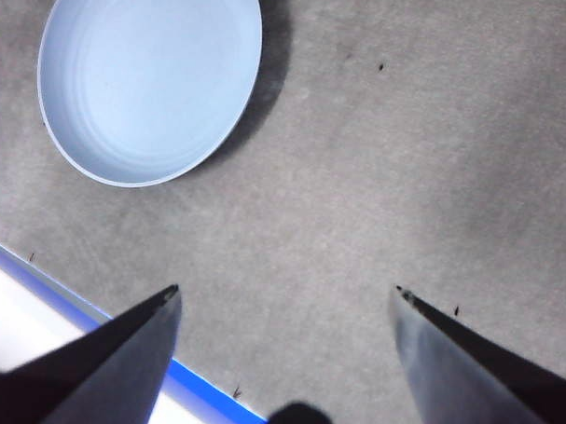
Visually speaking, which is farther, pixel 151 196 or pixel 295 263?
pixel 151 196

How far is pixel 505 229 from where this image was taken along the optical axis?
25.2 centimetres

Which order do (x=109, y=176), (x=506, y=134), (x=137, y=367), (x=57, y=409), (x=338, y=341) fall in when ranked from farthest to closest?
(x=109, y=176), (x=338, y=341), (x=506, y=134), (x=137, y=367), (x=57, y=409)

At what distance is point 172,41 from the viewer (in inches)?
13.21

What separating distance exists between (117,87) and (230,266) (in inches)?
7.00

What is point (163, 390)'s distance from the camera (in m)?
0.326

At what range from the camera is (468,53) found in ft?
0.865

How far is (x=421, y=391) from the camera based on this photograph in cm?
11.0

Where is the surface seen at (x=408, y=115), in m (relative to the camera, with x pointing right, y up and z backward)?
(0.082, 0.063, -0.274)

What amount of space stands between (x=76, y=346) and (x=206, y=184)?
239 millimetres

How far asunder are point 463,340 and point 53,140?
0.340m

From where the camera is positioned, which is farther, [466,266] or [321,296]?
[321,296]

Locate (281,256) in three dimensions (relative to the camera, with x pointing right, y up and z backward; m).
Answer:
(-0.001, -0.032, -0.299)

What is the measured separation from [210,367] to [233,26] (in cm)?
25.5

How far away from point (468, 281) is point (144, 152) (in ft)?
0.837

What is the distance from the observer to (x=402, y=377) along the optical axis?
0.879 ft

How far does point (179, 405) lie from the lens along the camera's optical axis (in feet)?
1.051

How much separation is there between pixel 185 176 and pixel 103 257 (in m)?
0.098

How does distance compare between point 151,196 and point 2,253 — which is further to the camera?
point 2,253

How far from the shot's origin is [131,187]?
0.345 meters

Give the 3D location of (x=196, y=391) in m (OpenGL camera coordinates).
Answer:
(-0.065, -0.135, -0.316)

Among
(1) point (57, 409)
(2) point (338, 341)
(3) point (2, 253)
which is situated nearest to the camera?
(1) point (57, 409)

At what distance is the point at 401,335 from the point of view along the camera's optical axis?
0.122 m
